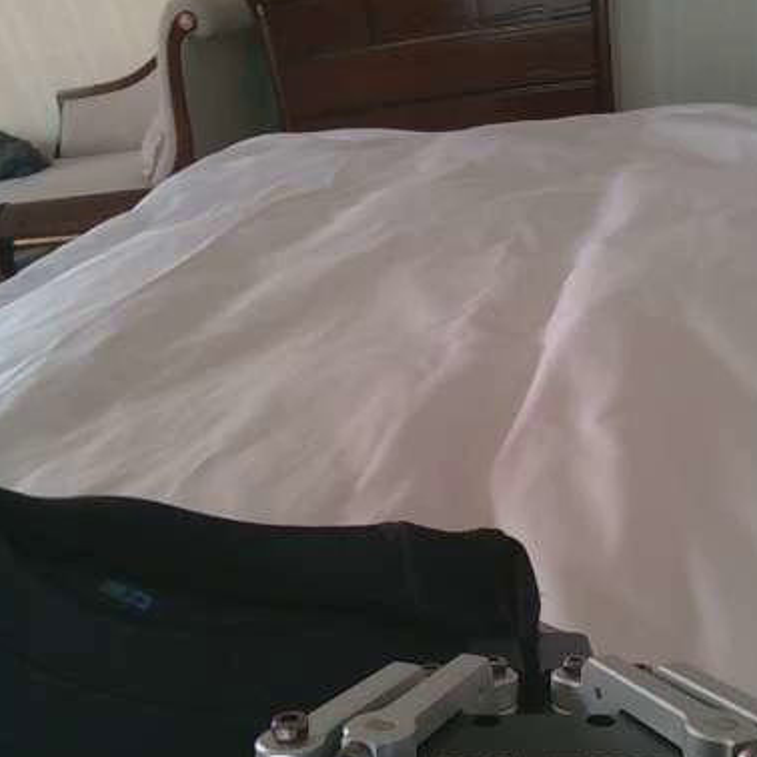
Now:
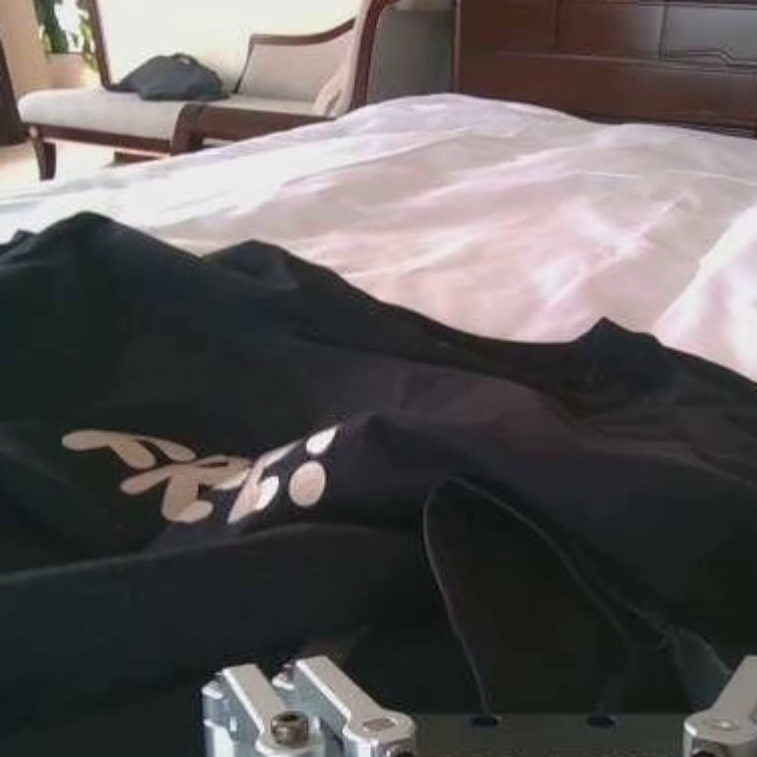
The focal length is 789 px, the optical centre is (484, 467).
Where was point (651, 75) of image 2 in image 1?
[478, 45]
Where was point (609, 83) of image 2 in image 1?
[438, 62]
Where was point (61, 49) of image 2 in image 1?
out of view
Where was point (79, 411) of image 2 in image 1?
out of view
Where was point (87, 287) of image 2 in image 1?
out of view
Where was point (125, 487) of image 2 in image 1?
out of view
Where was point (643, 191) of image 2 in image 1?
[471, 239]
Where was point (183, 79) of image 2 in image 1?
out of view
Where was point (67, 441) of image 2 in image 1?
out of view
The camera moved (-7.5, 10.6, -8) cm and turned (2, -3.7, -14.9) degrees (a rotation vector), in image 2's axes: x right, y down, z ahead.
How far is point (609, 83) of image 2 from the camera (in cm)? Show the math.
In image 1: (438, 62)
Lens distortion: small
Without the rotation = (438, 62) rotated by (-2, 3.7, 14.9) degrees = (589, 103)
Shift in x = 589 − 609 = -20 px
Pixels from centre = 589 − 484 = 105 px
Depth = (focal length × move right − pixels from centre × move ahead) / shift = (789 × (-7.5) − 105 × (-8)) / (-20) = (-5917.5 − (-840)) / (-20) = -5077.5 / (-20) = 253.9 cm
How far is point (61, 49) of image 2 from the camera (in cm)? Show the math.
In image 1: out of view, so can't triangulate
Estimated depth ≈ 432.8 cm
